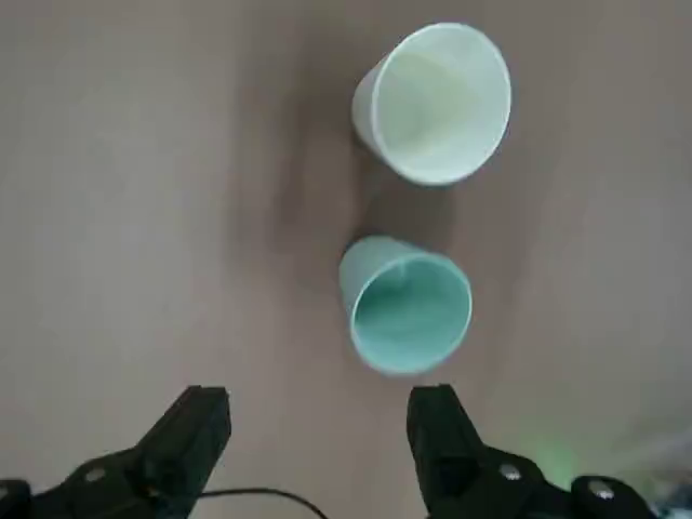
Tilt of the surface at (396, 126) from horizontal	4 deg
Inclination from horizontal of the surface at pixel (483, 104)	83 deg
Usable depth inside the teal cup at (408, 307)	82 mm
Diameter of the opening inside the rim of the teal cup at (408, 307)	70 mm
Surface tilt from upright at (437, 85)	2 deg
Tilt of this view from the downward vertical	23 deg
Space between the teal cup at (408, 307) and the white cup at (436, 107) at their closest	37 mm
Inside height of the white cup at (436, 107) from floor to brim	84 mm
